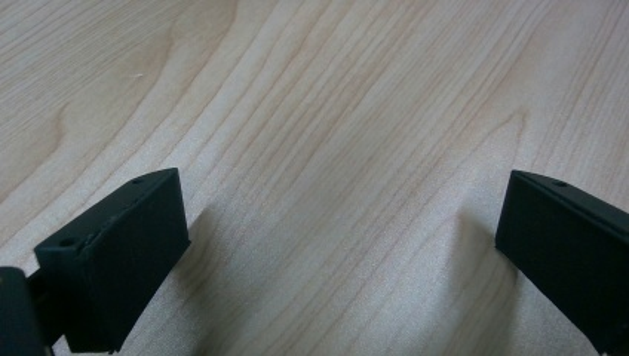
[request] i need the depth for pixel (422, 110)
Report lengths in centimetres. A rough figure will do.
[reply] 12
[request] Can you estimate how far pixel (595, 25) is from pixel (460, 138), in centimetres? A rough figure will do.
[reply] 9
[request] What's the depth of pixel (460, 138) in this frame, in centimetres? A rough figure will do.
[reply] 11
[request] Roughly how far is pixel (422, 110) from pixel (362, 122) in the actual scene, in centimetres? A rough figure will do.
[reply] 2
[request] Find the distance between pixel (438, 63) and the camera. Report lengths in centimetres. A rough figure will do.
[reply] 13
